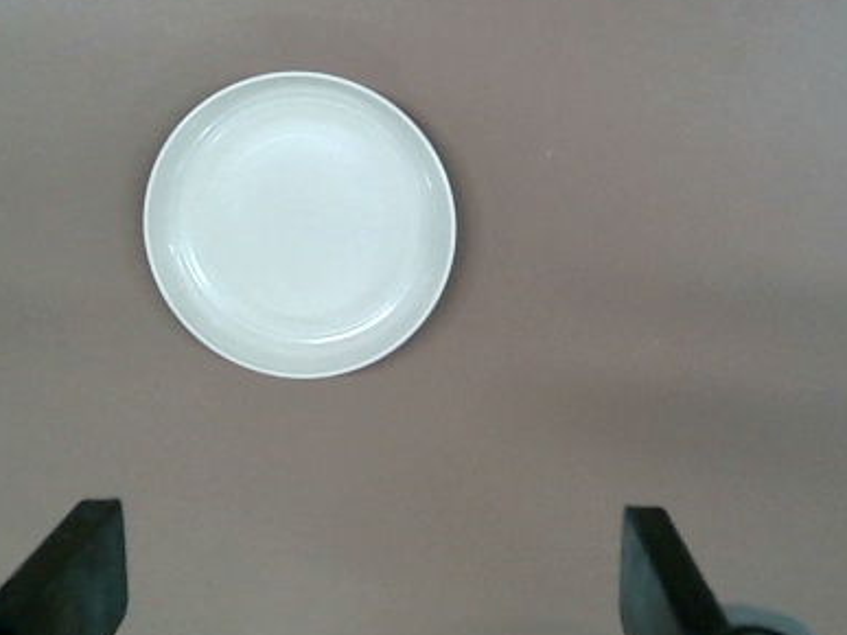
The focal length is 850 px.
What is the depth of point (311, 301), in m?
0.56
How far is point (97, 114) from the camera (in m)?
0.55
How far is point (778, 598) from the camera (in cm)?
59.9
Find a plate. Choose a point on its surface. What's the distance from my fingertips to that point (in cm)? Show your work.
Where the fingertips would meet: at (380, 524), depth: about 16.4 cm
Plate: at (296, 200), depth: about 55.2 cm
Ahead = object depth - fingertip depth = 55.2 - 16.4 = 38.8 cm
Right of the fingertips: about -8.0 cm
Down from the fingertips: about -7.0 cm
Total distance = sqrt(ahead^2 + right^2 + down^2) = sqrt(38.8^2 + (-8.0)^2 + (-7.0)^2) = 40.2 cm
